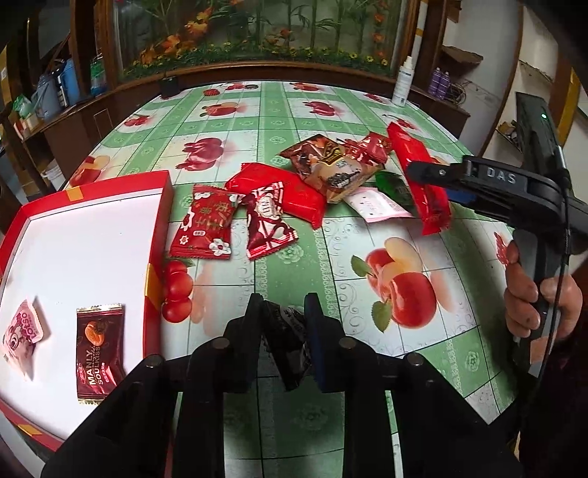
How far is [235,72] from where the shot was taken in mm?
966

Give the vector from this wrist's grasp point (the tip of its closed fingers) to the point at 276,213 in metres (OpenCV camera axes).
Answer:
(-0.004, -0.057, 0.048)

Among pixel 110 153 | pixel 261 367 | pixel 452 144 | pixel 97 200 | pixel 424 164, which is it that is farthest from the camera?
pixel 452 144

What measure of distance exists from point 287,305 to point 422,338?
0.368 ft

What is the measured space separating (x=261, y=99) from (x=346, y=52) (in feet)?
3.53

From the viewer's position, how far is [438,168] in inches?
5.63

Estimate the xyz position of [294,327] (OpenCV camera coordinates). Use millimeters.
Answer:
(7, 47, 118)

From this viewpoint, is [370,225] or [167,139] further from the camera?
[167,139]

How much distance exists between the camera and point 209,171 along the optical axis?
0.832 ft

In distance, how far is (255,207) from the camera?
18.1 centimetres

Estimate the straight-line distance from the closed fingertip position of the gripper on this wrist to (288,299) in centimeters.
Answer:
3.2

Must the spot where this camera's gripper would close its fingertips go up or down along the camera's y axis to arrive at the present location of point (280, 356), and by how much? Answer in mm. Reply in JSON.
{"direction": "down", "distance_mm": 27}

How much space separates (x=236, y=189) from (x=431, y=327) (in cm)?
21.4

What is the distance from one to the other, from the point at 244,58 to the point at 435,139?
3.712 feet

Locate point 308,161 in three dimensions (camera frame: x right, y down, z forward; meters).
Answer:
(0.026, -0.081, 0.219)

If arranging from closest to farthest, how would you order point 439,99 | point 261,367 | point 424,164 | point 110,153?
1. point 261,367
2. point 424,164
3. point 110,153
4. point 439,99

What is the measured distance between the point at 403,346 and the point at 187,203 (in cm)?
23.6

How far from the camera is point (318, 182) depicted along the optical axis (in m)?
0.20

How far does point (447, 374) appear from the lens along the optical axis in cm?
12.1

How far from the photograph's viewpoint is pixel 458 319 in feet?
0.49

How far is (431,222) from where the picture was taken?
16.8 centimetres

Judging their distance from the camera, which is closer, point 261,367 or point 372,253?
point 261,367

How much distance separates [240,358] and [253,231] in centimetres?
11.9

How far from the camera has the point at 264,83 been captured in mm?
529

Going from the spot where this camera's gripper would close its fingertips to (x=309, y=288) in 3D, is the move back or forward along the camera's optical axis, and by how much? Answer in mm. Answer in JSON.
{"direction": "forward", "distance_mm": 37}

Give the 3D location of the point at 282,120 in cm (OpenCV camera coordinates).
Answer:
(-0.1, -21.2, 35.5)

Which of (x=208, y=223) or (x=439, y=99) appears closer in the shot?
(x=208, y=223)
